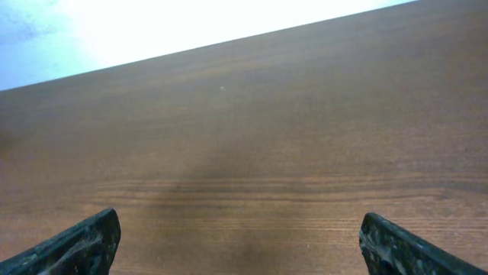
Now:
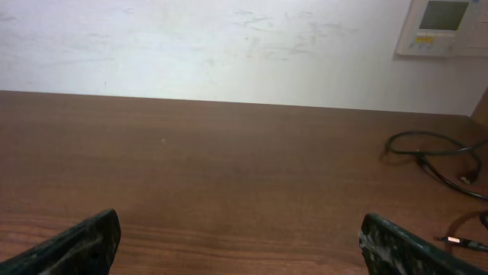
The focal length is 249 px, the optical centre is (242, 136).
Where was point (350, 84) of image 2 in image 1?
out of view
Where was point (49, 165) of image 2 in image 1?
[126, 134]
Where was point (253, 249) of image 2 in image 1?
[348, 189]
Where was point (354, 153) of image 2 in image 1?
[468, 50]
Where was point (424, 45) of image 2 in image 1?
out of view
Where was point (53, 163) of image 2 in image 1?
[128, 132]
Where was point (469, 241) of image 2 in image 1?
out of view
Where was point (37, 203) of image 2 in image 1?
[124, 170]
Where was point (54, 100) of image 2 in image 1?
[115, 73]
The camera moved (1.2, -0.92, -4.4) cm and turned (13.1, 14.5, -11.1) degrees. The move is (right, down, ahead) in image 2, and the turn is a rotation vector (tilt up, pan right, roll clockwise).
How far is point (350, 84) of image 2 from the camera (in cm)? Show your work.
Match in image 1: out of view, so can't triangulate
Depth by eye: about 59.4 cm
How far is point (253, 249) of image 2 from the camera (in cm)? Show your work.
Match in image 1: (348, 189)
Lens distortion: small
Corrected for the turn = (348, 189) rotated by (-13.1, -14.5, 11.1) degrees = (268, 261)
Shift in x = 268 - 253 = 15 px
Pixels from centre = 268 - 242 = 26 px
Depth = (focal length * move right - pixels from centre * move ahead) / shift = (249 * 1.2 - 26 * (-4.4)) / 15 = (298.8 - (-114.4)) / 15 = 413.2 / 15 = 27.5 cm
